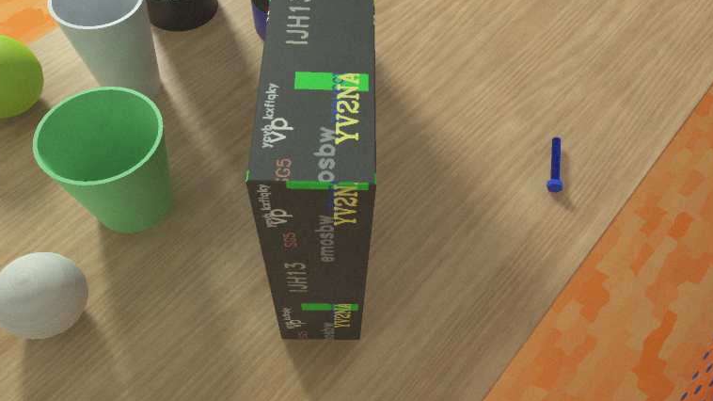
Estimate the distance that separates the surface at <32, 94> and the ball at <39, 296>. Measure in centimeters. Round it. Spell it out.
Answer:
twenty-one centimetres
Can you tell how far the cup at <116, 41> is from the camera? Measure in centimeters. Round it. Spell it out.
Answer:
forty-nine centimetres
How far into the scene is the box at <316, 141>, counting from the camera? Measure in centimeters. Round it. Spell it out.
Answer:
twenty-eight centimetres
Out of the surface at <32, 94> and the ball at <39, 296>, which is closer in?
Answer:
the ball at <39, 296>
Determine the distance from the box at <316, 141> to the surface at <22, 295>. Measure in centimeters. Round it. Spell it out.
Answer:
twenty-five centimetres
Could you work out the distance between the surface at <497, 101> and the cup at <116, 41>? Measure in centimeters. Round it. Spell it out.
Answer:
thirty-four centimetres
closer to camera: the surface at <22, 295> or the surface at <521, 113>?
Answer:
the surface at <22, 295>
